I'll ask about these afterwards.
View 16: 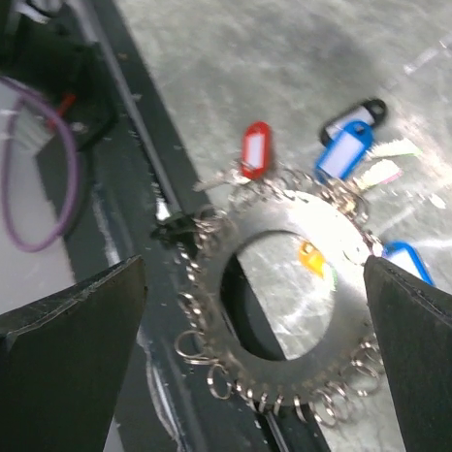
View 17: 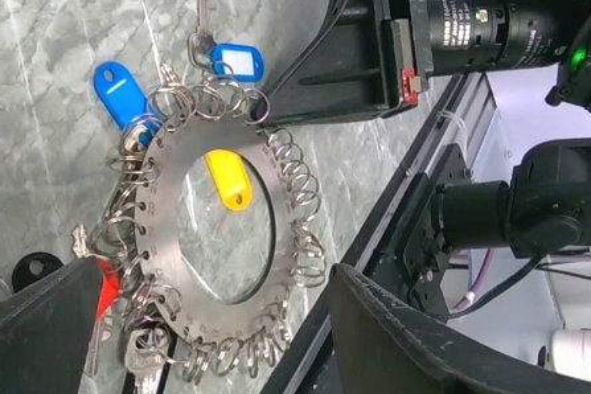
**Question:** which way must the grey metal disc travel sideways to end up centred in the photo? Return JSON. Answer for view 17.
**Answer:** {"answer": "right"}

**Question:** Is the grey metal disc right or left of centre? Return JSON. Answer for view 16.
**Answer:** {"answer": "right"}

